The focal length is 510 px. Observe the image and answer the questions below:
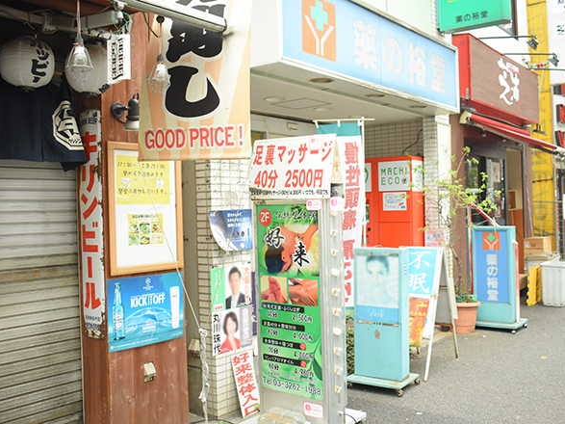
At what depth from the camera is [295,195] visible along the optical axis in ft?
15.2

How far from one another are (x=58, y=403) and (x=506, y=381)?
5054mm

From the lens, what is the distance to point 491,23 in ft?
30.3

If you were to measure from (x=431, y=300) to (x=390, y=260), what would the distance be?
2.99 feet

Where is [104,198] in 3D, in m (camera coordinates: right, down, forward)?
(-1.56, -0.11, 4.50)

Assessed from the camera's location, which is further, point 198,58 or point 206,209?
point 206,209

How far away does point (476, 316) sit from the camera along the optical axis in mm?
9046

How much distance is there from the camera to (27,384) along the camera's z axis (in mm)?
4307

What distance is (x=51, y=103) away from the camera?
14.3 ft

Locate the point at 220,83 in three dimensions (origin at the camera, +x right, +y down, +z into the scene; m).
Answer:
(-0.44, -0.92, 3.69)

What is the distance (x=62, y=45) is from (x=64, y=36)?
85mm

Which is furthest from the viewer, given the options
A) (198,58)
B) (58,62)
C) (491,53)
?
(491,53)

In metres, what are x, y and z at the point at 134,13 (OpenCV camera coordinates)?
(-1.30, -1.74, 4.51)

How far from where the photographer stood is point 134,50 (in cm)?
489

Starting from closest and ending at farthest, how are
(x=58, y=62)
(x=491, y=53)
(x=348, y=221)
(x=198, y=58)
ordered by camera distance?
(x=198, y=58)
(x=58, y=62)
(x=348, y=221)
(x=491, y=53)

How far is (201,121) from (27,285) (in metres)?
2.12

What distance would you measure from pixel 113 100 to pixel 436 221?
7.22m

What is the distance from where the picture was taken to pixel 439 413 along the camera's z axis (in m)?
5.38

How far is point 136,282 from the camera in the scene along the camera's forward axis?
473 centimetres

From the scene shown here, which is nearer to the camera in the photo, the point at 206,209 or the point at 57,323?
the point at 57,323

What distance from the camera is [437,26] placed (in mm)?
10204

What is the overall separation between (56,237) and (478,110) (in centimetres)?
947

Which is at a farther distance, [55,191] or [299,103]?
[299,103]
